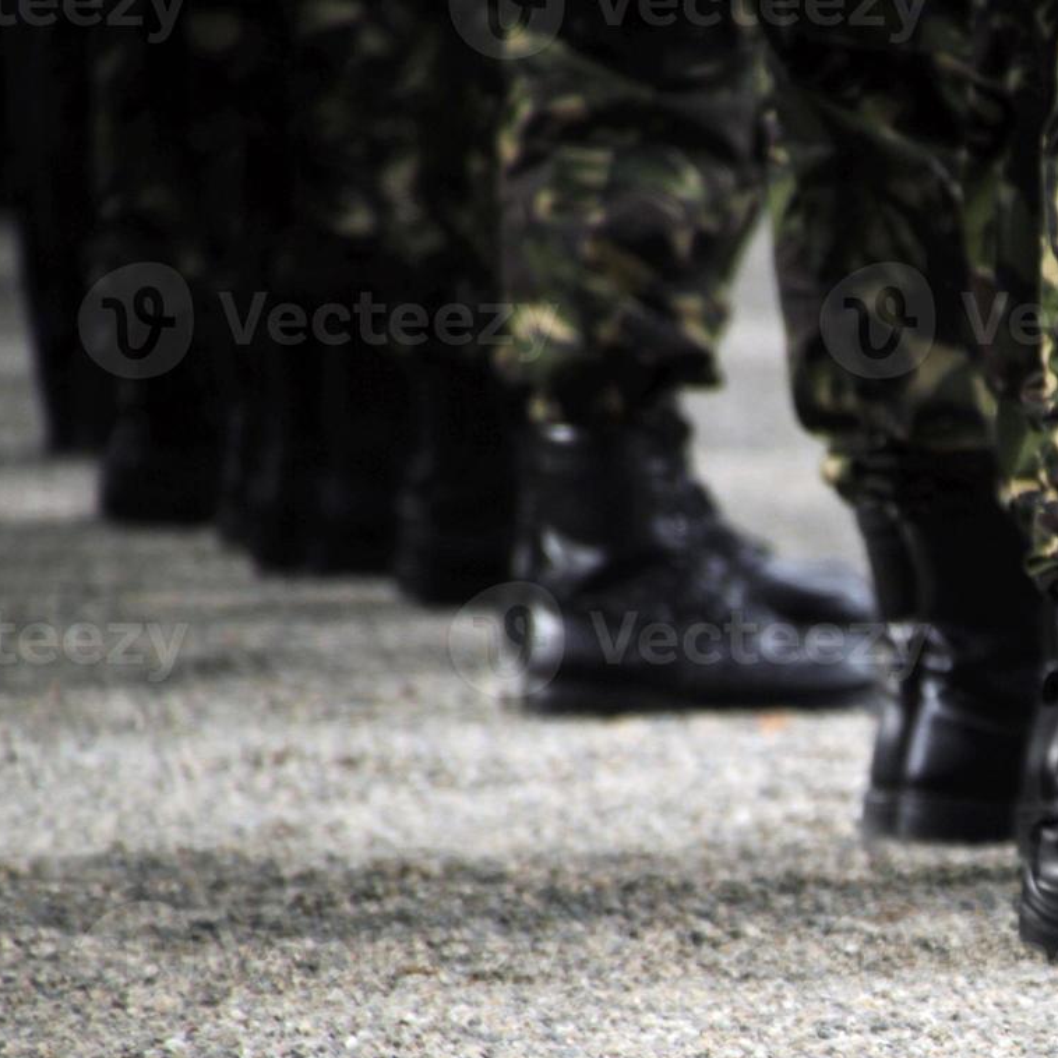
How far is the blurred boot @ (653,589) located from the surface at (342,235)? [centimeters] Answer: Roughly 79 cm.
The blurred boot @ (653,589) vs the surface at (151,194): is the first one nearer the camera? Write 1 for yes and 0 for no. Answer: 1
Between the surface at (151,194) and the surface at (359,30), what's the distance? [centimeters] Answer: Roughly 56 cm.
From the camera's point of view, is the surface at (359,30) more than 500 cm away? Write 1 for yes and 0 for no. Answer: 0
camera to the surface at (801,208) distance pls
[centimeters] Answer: Around 261 cm.
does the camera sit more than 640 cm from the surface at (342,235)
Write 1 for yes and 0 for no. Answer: 0
